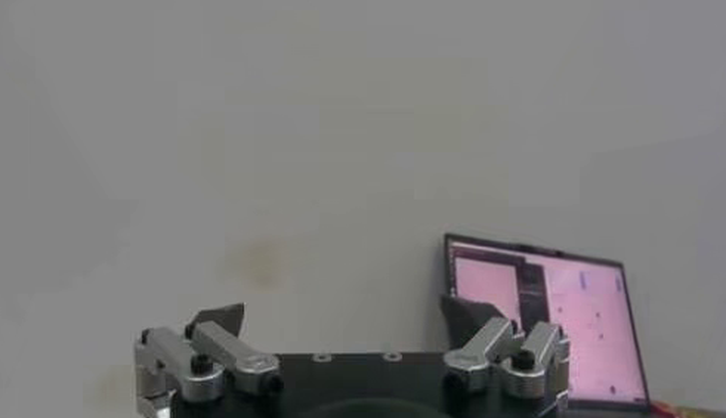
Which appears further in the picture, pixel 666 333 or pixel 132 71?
pixel 666 333

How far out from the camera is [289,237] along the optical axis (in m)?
0.707

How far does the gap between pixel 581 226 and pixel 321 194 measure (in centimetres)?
47.1

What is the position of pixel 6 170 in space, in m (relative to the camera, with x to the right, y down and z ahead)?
(-0.476, -0.051, 0.608)

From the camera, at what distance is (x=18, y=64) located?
0.610 m

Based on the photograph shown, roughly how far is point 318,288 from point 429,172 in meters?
0.254

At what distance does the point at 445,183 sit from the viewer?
2.606 feet

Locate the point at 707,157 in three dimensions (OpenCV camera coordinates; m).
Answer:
(0.661, -0.100, 0.986)

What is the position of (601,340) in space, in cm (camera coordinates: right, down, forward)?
(38.1, 21.1, 82.0)

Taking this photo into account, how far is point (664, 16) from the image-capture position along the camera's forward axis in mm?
968

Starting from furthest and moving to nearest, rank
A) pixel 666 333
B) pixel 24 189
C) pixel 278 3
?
pixel 666 333 → pixel 278 3 → pixel 24 189

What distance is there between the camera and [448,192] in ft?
2.609

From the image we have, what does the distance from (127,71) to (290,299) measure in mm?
393

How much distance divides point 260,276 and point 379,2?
46.5cm

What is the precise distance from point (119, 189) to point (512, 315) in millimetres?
602

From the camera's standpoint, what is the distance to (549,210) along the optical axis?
859 millimetres

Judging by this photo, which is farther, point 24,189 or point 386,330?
point 386,330

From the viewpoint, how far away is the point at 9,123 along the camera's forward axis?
0.611 metres

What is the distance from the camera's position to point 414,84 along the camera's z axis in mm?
783

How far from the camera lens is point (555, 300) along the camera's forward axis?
2.654ft

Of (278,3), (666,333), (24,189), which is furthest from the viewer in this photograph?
(666,333)

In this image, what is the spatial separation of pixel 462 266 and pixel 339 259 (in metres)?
0.188

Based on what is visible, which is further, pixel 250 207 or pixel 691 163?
pixel 691 163
